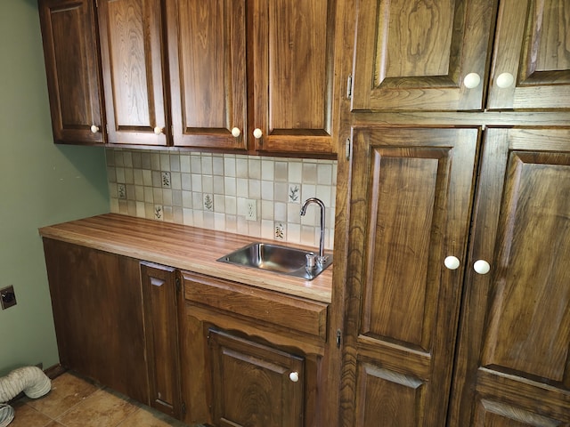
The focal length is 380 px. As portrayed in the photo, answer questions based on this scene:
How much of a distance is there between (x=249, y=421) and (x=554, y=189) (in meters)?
1.46

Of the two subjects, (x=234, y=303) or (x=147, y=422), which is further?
(x=147, y=422)

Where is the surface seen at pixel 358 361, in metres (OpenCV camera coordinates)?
(0.24, 0.49, 1.26)

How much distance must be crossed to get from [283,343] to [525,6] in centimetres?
129

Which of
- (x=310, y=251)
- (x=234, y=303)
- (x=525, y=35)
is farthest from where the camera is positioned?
(x=310, y=251)

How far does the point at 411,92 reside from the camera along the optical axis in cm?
103

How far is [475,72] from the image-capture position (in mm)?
956

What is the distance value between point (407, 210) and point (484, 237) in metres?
0.21

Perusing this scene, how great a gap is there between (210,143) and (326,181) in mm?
569

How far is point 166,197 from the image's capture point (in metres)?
2.32

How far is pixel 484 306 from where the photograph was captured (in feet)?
3.42

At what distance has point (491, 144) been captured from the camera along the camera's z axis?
37.9 inches

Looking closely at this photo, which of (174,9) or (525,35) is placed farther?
(174,9)

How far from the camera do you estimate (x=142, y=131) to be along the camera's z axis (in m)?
1.86

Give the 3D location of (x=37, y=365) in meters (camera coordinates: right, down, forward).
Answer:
(-1.45, 0.89, 2.22)

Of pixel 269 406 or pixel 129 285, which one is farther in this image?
pixel 129 285

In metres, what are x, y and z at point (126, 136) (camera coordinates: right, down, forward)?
(-0.81, -0.39, 1.93)

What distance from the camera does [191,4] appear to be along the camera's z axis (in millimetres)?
1580

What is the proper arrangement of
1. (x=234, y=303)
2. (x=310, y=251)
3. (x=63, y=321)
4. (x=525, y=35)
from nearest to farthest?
(x=525, y=35) → (x=234, y=303) → (x=310, y=251) → (x=63, y=321)

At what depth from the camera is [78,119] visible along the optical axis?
2055 millimetres

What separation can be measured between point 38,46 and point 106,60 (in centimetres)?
49

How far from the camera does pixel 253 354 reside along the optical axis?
1583 mm

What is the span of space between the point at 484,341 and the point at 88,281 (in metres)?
1.87
